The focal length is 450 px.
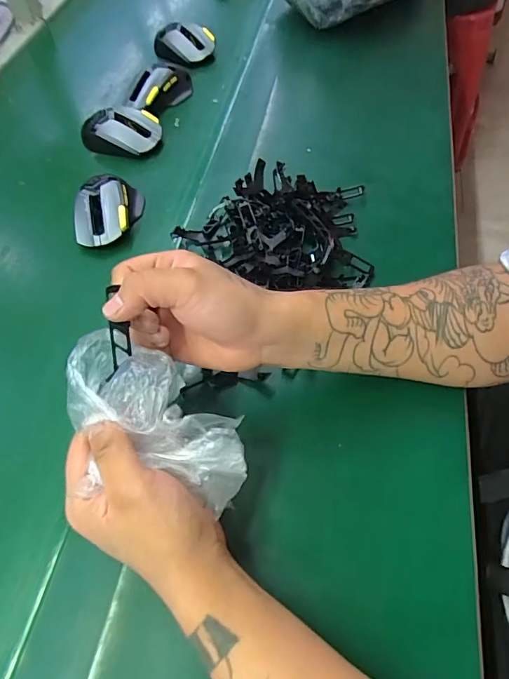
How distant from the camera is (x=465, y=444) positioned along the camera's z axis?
0.372m

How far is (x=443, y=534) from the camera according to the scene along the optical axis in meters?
0.343

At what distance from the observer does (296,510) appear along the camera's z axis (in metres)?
0.349

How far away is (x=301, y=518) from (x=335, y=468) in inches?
1.89

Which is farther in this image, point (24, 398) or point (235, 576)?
point (24, 398)

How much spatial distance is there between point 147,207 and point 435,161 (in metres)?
0.367

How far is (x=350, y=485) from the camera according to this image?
361 mm

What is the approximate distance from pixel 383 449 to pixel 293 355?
0.119 m

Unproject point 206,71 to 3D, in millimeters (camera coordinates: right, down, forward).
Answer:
(-73, -409, 685)

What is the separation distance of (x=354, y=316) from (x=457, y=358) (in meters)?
0.095

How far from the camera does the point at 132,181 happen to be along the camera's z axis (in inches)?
22.17

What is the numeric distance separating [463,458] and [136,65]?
700mm

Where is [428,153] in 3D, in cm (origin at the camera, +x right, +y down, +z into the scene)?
(22.5, -24.0, 57.8)

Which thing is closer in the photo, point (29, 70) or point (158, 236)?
point (158, 236)

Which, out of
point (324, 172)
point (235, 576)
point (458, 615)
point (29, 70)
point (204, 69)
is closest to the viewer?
point (235, 576)

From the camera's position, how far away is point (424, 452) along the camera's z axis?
372 millimetres

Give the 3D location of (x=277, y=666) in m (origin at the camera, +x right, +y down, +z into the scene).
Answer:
(0.012, 0.179, 0.245)

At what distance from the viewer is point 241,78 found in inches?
26.10

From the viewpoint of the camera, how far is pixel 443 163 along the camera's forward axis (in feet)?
1.881

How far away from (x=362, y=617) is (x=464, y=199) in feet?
4.807

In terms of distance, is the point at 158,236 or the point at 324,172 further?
the point at 324,172

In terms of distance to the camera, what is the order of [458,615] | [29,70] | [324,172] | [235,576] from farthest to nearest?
[29,70] > [324,172] > [458,615] > [235,576]

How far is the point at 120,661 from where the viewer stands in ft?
0.973
